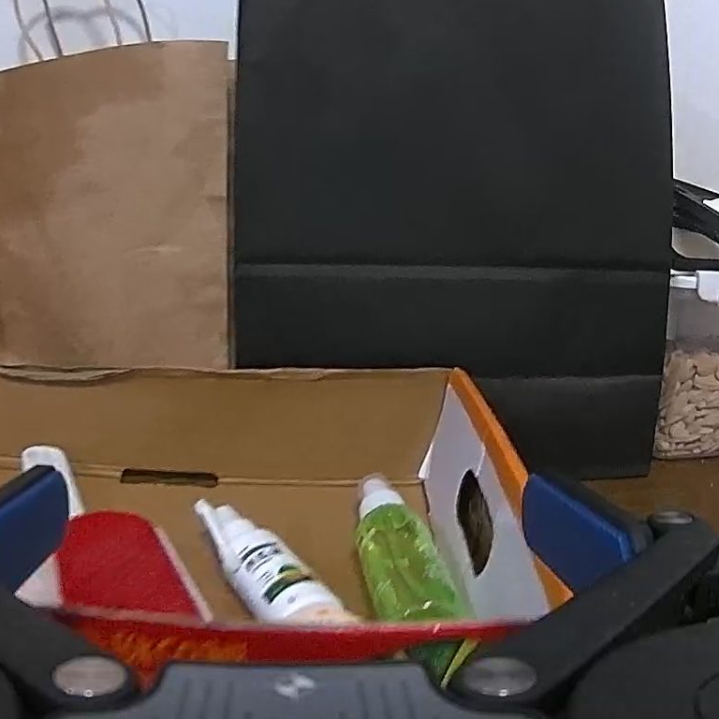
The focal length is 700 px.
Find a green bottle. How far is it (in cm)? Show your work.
Pixel: (404, 568)
Endpoints: (361, 575), (433, 540)
Span in the image = √((433 − 361)² + (575 − 540)²) = 80 px
Physical span ≈ 3.3 cm
Distance = focal length × physical span / span in the image = 700 × 3.3 / 80 = 28.9 cm
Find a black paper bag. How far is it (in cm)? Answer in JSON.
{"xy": [450, 185], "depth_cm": 37.9}
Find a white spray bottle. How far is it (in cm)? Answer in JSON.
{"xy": [268, 568], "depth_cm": 25.9}
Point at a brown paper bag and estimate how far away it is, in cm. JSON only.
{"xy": [100, 203], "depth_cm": 43.7}
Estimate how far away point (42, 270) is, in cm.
45.0
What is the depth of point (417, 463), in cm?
39.3
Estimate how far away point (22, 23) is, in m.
0.49
